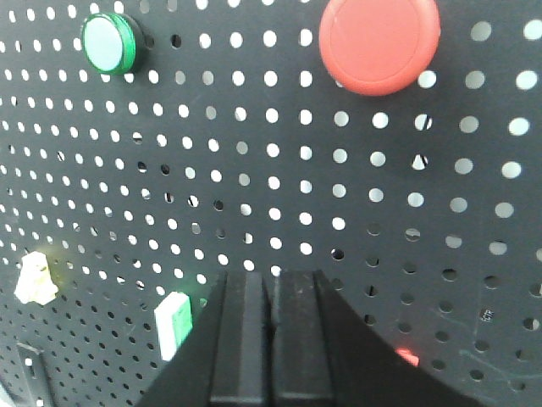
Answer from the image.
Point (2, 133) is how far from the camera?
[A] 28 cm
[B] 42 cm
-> [A] 28 cm
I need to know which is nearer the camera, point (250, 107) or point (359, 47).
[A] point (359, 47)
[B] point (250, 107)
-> [A] point (359, 47)
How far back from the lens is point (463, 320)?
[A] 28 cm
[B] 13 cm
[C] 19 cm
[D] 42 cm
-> [C] 19 cm
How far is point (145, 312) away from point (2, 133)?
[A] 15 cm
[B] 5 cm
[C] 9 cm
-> [A] 15 cm
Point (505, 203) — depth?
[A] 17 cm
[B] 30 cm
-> [A] 17 cm
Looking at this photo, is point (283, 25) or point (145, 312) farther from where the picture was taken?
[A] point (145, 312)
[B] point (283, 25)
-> [A] point (145, 312)
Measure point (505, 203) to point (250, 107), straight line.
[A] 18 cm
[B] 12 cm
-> [B] 12 cm
